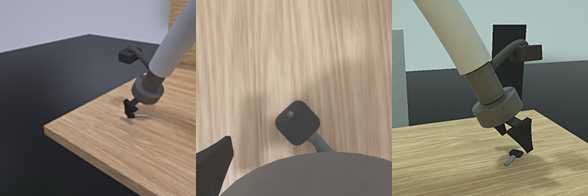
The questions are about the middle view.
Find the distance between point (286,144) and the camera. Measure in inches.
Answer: 6.2 inches.
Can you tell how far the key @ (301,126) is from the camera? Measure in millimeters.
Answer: 154 millimeters.
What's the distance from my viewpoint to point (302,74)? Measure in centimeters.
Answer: 15.8 centimeters.
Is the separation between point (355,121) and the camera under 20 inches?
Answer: Yep.
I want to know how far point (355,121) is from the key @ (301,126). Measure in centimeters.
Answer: 3.3 centimeters.
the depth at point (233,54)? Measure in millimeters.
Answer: 158 millimeters.
